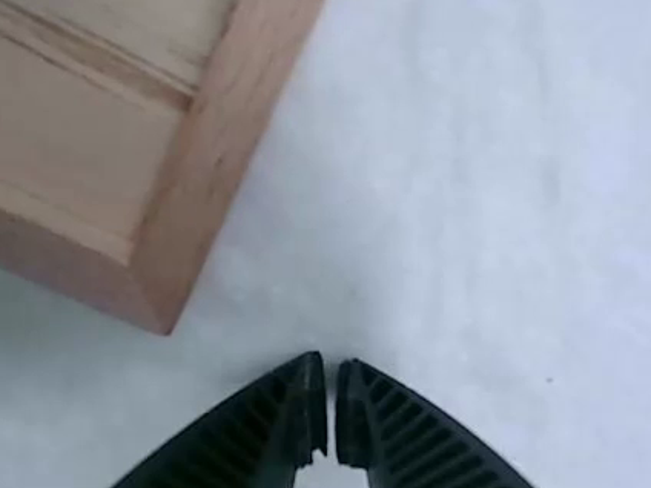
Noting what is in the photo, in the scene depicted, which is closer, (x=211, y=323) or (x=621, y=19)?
(x=621, y=19)

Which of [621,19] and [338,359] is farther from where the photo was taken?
[338,359]

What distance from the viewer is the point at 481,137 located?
107mm

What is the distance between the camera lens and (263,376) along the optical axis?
116mm

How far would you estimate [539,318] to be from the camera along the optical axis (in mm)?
117

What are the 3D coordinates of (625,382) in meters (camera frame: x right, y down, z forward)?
(0.054, 0.025, 0.120)

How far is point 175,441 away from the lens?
102 mm

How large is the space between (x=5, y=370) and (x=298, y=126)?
0.071 m

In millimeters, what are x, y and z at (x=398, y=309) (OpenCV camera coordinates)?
(13, 11, 118)

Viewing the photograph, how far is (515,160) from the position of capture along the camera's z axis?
0.352ft

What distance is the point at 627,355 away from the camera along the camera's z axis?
118 mm

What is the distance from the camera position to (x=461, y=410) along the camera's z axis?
0.410ft

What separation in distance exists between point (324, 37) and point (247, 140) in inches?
0.74

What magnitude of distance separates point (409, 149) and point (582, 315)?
0.137 ft

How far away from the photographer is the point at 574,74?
102 millimetres

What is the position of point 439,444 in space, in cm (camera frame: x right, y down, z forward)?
(1.7, 2.9, 9.8)

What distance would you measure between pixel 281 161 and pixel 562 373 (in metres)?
0.062

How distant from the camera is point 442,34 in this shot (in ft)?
0.334
